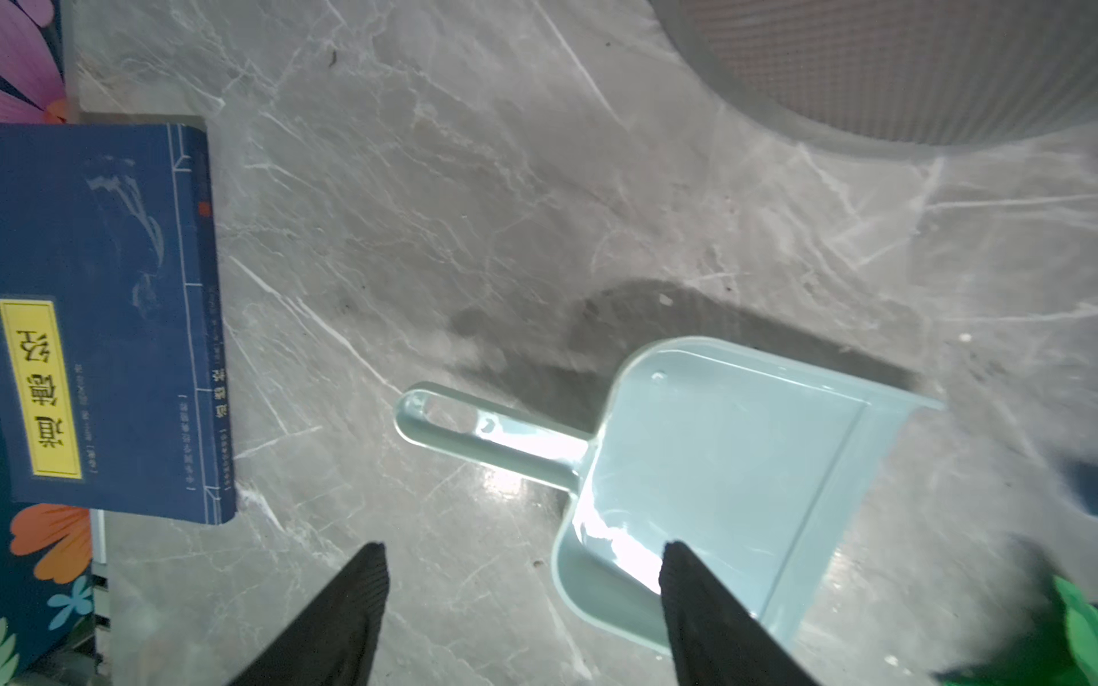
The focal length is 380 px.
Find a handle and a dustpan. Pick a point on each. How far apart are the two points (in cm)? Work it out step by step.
Handle: pixel (512, 441), depth ~ 17.4 cm
Dustpan: pixel (738, 446), depth ~ 16.1 cm
Difference in the image plane ~ 9.6 cm
Depth difference = 17.4 - 16.1 = 1.3 cm
Distance = sqrt(difference in the image plane**2 + depth difference**2) = sqrt(9.6**2 + 1.3**2) = 9.7 cm
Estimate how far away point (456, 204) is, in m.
0.168
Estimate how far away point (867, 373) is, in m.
0.149
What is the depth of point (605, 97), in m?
0.152
